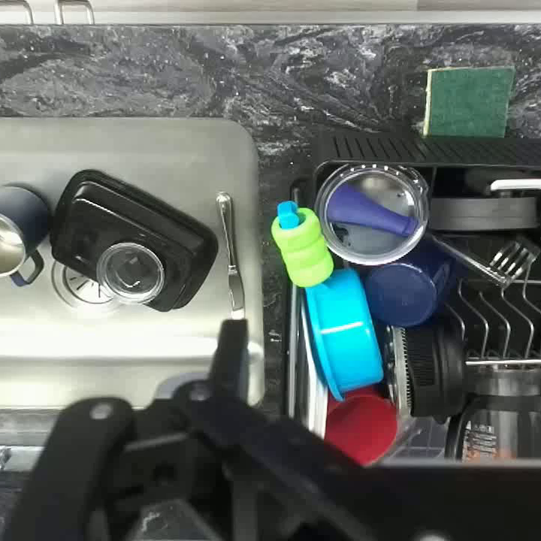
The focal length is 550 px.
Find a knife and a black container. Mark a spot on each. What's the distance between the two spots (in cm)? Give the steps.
Knife: pixel (225, 201), depth ≈ 75.2 cm
Black container: pixel (110, 215), depth ≈ 71.3 cm
Gap in the image plane ≈ 14.4 cm
Depth gap = 75.2 − 71.3 = 3.9 cm
Straight-line distance = √(gap in the image plane² + depth gap²) = √(14.4² + 3.9²) = 14.9 cm
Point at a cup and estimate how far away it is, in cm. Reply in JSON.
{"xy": [1, 230], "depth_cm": 73.2}
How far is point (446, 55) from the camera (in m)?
0.541
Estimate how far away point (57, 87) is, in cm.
54.8
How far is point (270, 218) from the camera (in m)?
0.632
